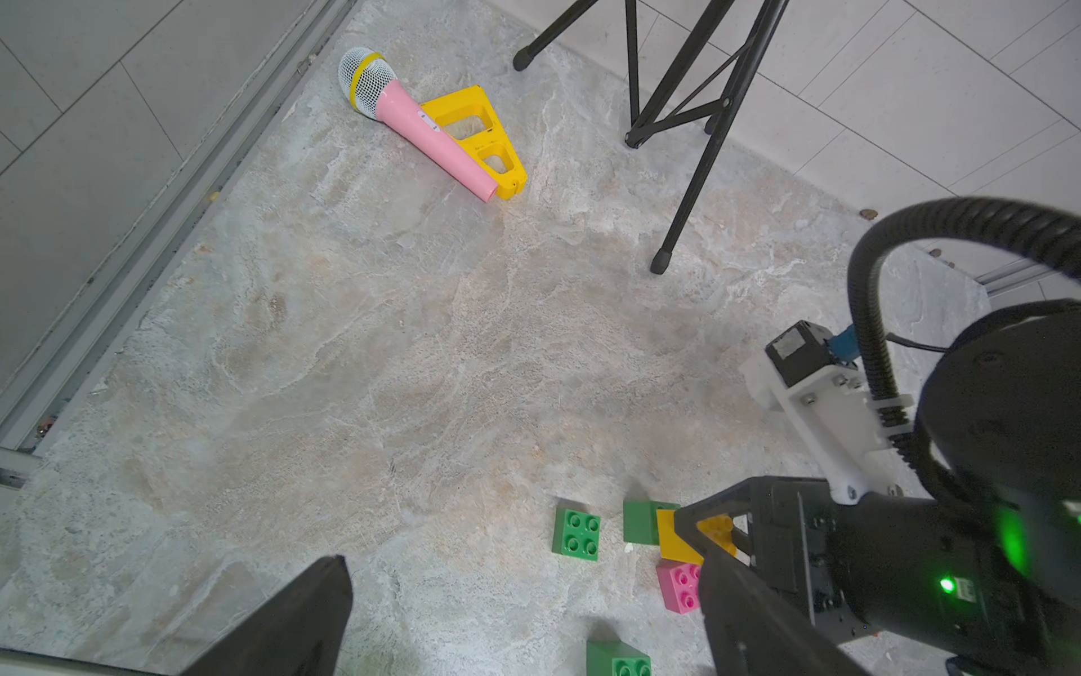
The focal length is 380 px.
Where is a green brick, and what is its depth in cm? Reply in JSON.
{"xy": [576, 541], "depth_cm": 29.4}
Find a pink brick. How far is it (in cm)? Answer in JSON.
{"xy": [677, 576], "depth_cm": 30.8}
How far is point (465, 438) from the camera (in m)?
0.307
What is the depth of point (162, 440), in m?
0.247
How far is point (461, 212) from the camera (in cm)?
37.5
